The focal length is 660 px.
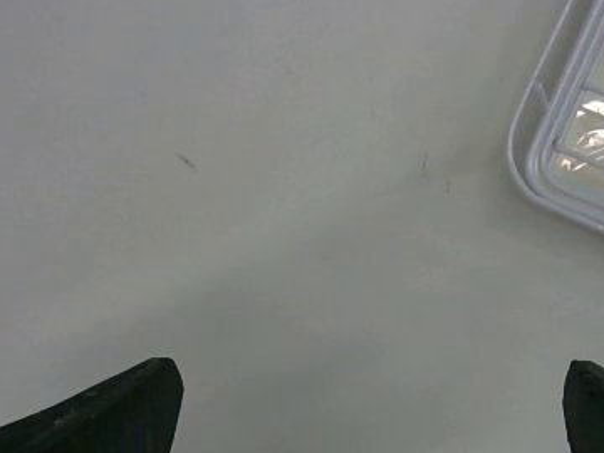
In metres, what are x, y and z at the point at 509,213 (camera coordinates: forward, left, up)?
(0.332, -0.107, 0.007)

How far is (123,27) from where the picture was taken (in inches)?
15.74

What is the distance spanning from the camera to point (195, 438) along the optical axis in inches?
15.23

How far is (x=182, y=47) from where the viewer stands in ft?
1.275

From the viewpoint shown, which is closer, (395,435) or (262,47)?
(395,435)

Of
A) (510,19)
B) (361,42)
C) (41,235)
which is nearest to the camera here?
(510,19)

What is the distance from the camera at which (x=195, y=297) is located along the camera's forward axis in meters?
0.387

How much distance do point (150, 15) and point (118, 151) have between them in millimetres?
78

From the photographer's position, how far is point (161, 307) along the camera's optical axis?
1.291 ft

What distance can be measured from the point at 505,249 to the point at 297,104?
0.136 meters

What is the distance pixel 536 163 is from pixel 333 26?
13.1cm

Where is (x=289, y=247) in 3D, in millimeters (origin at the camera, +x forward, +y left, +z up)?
(369, 6, -12)

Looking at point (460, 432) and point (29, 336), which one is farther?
point (29, 336)

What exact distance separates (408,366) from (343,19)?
7.41 inches

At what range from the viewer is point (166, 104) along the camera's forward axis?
392mm

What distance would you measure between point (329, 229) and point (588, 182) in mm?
137

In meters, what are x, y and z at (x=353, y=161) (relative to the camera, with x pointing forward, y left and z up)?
(0.358, -0.028, 0.034)

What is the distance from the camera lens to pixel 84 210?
0.409 metres

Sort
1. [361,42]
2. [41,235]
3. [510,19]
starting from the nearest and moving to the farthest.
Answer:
1. [510,19]
2. [361,42]
3. [41,235]

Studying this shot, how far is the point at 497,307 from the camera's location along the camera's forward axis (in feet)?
1.094

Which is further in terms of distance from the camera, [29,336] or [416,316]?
[29,336]

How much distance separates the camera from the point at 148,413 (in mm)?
134

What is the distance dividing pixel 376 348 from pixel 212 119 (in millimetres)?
156
